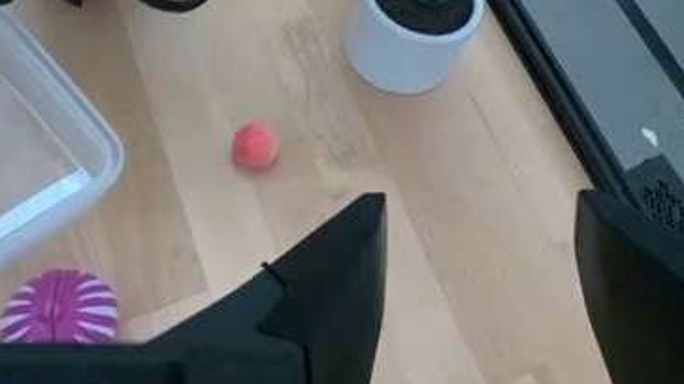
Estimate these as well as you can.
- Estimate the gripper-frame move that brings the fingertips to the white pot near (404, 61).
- 2.4 cm to the left, 6.6 cm down, 33.7 cm forward
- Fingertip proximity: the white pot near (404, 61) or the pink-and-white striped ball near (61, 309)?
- the pink-and-white striped ball
